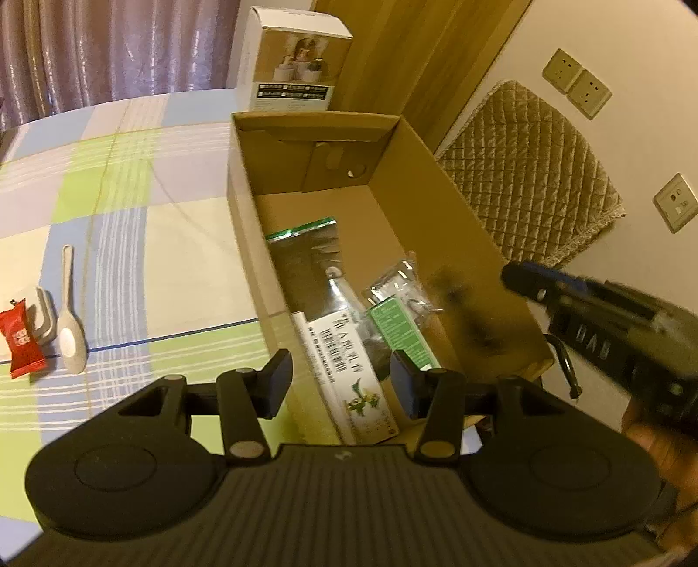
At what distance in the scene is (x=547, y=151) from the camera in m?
0.554

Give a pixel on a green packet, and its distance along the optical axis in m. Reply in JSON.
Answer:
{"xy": [402, 332], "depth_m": 0.284}

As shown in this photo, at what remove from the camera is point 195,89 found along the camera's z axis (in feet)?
3.896

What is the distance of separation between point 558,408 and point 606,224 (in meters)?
0.608

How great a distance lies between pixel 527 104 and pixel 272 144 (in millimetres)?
592

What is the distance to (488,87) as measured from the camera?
68.8 cm

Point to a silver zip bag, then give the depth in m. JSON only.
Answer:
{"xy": [314, 262], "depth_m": 0.318}

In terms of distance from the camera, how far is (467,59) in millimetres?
625

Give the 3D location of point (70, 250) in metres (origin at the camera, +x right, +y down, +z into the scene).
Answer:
(-0.319, -0.033, 0.281)

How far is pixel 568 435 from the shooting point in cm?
5.5

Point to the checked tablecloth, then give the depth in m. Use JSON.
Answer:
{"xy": [131, 262], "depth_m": 0.308}

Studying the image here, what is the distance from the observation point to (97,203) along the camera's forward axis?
0.323 metres

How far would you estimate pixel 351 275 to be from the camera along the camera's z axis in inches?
15.35

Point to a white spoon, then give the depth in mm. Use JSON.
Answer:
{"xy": [70, 323], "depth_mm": 239}

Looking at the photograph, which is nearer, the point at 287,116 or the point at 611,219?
the point at 287,116

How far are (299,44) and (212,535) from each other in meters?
0.478

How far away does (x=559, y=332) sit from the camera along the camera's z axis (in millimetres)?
132

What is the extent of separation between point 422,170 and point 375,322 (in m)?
0.193

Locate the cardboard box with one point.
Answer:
(244, 244)

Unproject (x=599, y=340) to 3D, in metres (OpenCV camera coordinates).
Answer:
(0.117, 0.028, 0.113)

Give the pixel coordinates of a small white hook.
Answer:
[44,323]

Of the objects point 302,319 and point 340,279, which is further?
point 340,279

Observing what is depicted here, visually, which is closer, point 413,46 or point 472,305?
point 472,305
